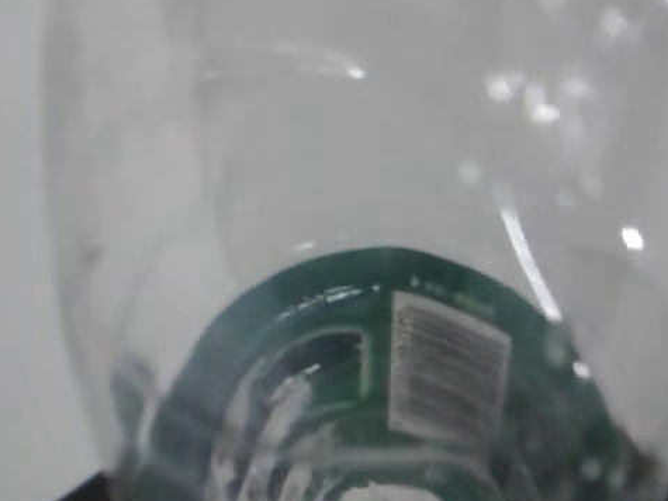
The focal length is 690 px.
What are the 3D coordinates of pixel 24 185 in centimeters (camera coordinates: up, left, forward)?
(3.0, 14.2, 33.2)

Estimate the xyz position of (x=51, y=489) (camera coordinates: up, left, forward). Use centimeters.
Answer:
(-9.1, 10.8, 27.7)

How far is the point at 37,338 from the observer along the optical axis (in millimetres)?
302

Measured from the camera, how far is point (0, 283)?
0.295 m

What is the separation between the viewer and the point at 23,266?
12.25 inches

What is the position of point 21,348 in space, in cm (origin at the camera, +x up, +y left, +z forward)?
(-3.9, 12.6, 29.2)

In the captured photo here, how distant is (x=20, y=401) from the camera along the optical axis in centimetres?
28.1

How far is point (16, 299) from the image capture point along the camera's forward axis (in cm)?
30.0

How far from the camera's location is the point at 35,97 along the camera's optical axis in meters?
0.365

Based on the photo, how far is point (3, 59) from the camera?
0.352m

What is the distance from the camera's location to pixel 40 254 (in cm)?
32.3

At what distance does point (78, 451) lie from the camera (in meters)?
0.299
